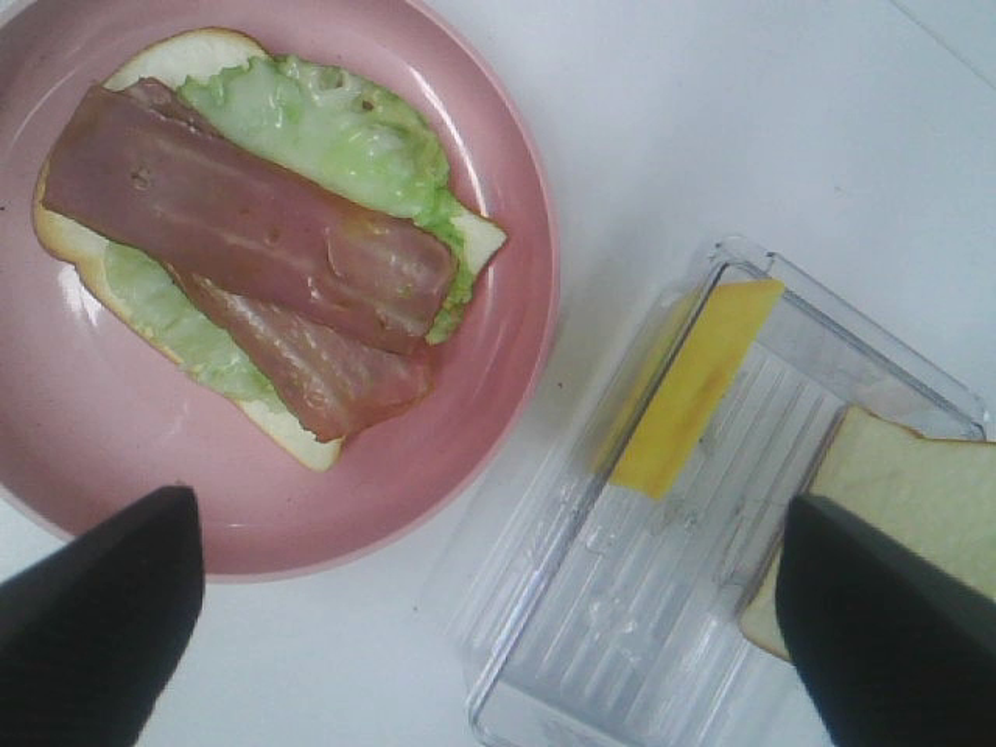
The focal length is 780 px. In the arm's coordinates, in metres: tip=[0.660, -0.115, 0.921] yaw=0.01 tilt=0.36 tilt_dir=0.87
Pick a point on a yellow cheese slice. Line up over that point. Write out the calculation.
Yellow cheese slice: at (701, 374)
Spot straight below the gripper: (385, 397)
Gap right in the image ~ 0.096 m
Gap up in the image ~ 0.010 m
Image right, in the arm's axes = (cos(yaw), sin(yaw)) = (cos(0.01), sin(0.01)) = (1.000, 0.010)
Image up, in the arm's axes = (-sin(yaw), cos(yaw)) = (-0.010, 1.000)
Move = gap right * image right + gap up * image up = 0.096 * (1.000, 0.010) + 0.010 * (-0.010, 1.000) = (0.096, 0.011) m
New position = tip + move = (0.660, -0.115) + (0.096, 0.011) = (0.756, -0.104) m
Distance to move = sqrt(0.096**2 + 0.011**2) = 0.097 m
Lined up before the move (within 0.02 m)? 0.097 >= 0.02, so no
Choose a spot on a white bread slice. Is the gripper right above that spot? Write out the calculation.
White bread slice: at (925, 490)
Spot straight below the gripper: (385, 397)
Gap right in the image ~ 0.191 m
Gap up in the image ~ -0.036 m
Image right, in the arm's axes = (cos(yaw), sin(yaw)) = (cos(0.01), sin(0.01)) = (1.000, 0.010)
Image up, in the arm's axes = (-sin(yaw), cos(yaw)) = (-0.010, 1.000)
Move = gap right * image right + gap up * image up = 0.191 * (1.000, 0.010) + (-0.036) * (-0.010, 1.000) = (0.191, -0.034) m
New position = tip + move = (0.660, -0.115) + (0.191, -0.034) = (0.851, -0.149) m
Distance to move = sqrt(0.191**2 + (-0.034)**2) = 0.194 m
Lined up (within 0.02 m)? 0.194 >= 0.02, so no
